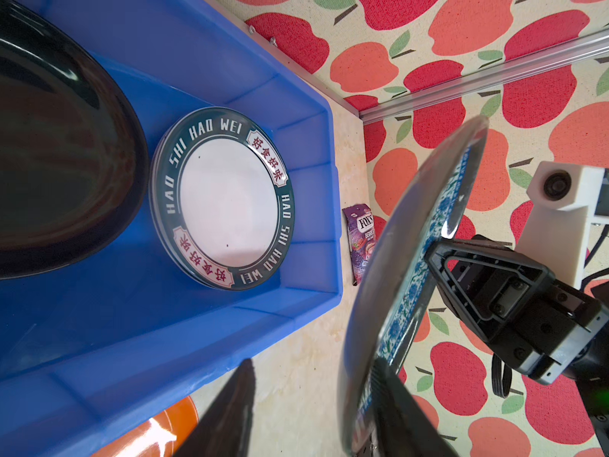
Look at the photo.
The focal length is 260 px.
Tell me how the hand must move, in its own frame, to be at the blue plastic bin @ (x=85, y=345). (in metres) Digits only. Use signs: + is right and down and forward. [-0.164, 0.069, 0.069]
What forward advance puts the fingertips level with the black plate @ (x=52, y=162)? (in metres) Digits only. 0.101
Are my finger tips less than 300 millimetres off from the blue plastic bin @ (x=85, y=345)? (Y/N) Y
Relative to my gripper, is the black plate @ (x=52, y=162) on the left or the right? left
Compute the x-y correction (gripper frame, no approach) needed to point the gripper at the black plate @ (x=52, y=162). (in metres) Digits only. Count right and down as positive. [-0.165, -0.047]
